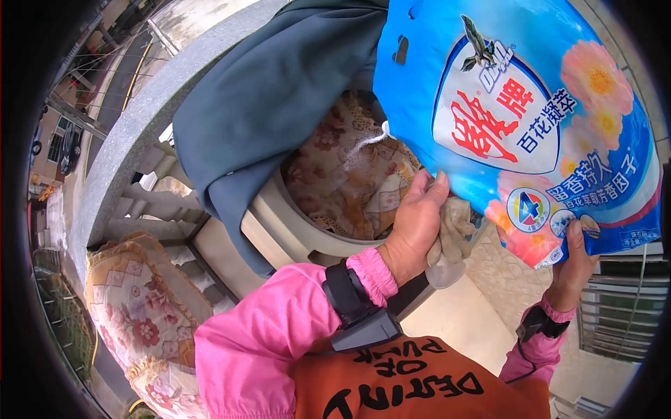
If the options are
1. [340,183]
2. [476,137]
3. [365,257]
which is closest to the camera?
[476,137]

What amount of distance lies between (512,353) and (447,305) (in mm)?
1323

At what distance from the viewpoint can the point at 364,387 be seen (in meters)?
0.17

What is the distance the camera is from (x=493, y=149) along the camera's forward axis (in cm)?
15.7

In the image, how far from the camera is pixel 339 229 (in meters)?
0.55

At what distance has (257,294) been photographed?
19.9 cm

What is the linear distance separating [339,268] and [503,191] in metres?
0.20

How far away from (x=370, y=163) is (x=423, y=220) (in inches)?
24.04

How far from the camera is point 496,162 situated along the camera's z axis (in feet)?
0.55

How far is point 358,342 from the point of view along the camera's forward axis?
7.14 inches

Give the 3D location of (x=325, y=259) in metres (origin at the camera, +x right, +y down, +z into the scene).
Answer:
(-0.037, 0.068, 0.298)

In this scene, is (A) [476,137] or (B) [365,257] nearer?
(A) [476,137]

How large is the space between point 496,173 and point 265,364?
0.29 m

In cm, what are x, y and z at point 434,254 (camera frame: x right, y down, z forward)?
(8.1, 4.2, 19.5)

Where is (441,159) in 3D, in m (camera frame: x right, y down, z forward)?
(0.104, -0.060, 0.227)

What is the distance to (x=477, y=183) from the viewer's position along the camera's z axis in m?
0.22

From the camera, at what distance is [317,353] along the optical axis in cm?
21.4

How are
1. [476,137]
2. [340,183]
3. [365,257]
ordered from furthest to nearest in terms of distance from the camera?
1. [340,183]
2. [365,257]
3. [476,137]

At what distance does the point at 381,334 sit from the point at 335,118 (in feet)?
1.85

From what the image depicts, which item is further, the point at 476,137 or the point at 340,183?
the point at 340,183

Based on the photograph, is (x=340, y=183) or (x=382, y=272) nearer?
(x=382, y=272)

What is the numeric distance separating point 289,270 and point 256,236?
0.07 metres

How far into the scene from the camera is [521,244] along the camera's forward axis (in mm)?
180
